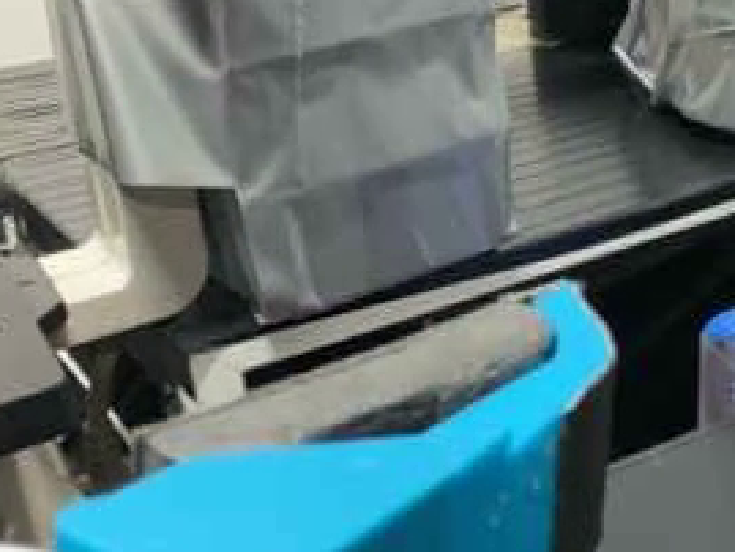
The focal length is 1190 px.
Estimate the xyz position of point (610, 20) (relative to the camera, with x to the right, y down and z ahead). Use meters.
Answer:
(0.126, -0.133, 0.605)

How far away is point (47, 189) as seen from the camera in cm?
49.6

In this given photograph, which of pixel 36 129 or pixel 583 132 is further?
pixel 36 129

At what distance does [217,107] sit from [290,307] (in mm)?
59

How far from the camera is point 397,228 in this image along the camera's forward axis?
1.100 ft

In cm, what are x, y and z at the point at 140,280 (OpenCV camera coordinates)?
(-6.0, 0.1, 32.4)

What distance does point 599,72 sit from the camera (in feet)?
1.858

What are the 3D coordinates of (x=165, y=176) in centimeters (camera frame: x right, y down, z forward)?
(-5.1, -2.6, 30.5)

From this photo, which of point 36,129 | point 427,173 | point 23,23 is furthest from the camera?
point 23,23

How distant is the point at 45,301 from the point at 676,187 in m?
0.209

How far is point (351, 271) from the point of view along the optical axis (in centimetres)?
33.2

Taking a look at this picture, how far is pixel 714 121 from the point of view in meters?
0.441

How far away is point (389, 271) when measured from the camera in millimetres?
338

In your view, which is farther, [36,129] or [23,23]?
[23,23]

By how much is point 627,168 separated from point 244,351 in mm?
168

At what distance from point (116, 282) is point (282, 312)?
1.77 inches

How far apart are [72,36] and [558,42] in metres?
0.374

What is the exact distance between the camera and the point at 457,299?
0.357 meters

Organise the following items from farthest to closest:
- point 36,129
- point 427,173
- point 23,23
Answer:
point 23,23 → point 36,129 → point 427,173

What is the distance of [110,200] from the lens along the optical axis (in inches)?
12.76

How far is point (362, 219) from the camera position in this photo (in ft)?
1.080

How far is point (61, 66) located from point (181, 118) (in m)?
0.049
